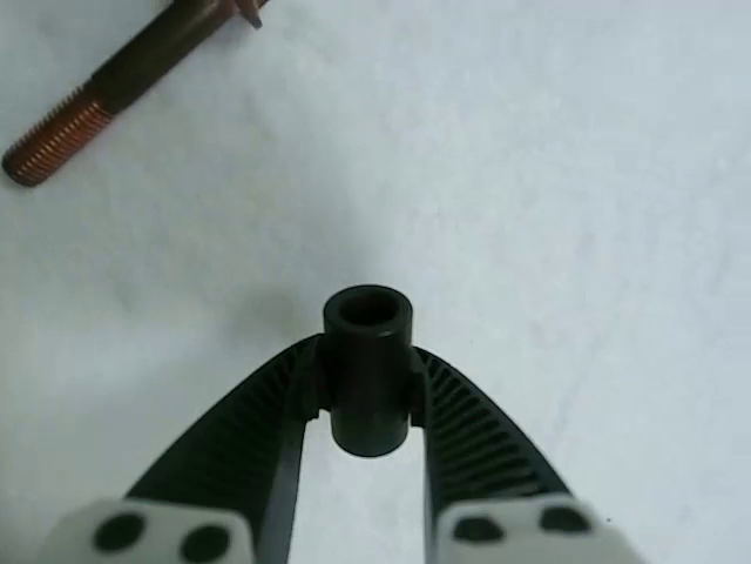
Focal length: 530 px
gripper aperture needed for the black cylindrical sleeve?
About 2.2 cm
From where this photo was taken, how far away is the loose bolt?
About 12.3 cm
Measure how far the black cylindrical sleeve located at (370, 363) and the loose bolt located at (117, 82) are from each other.
About 8.7 cm
What depth would a depth sensor at the camera report for the black cylindrical sleeve?
About 11.4 cm
How long would the black cylindrical sleeve be if I held it up to a ruler?
About 4.2 cm
